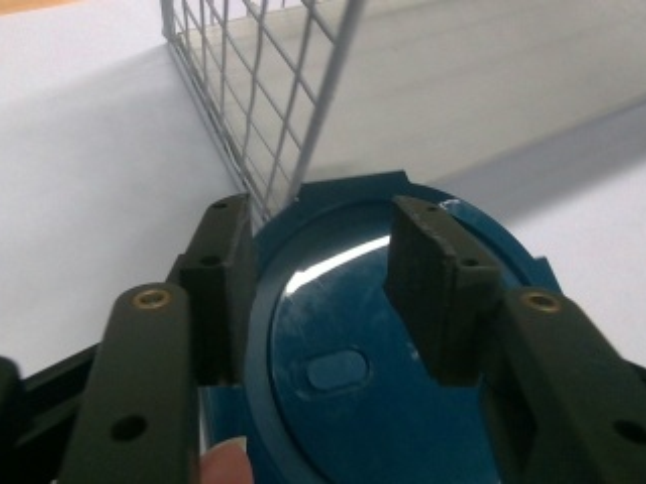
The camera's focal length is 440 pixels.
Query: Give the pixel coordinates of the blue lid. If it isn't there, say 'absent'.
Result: (340, 333)
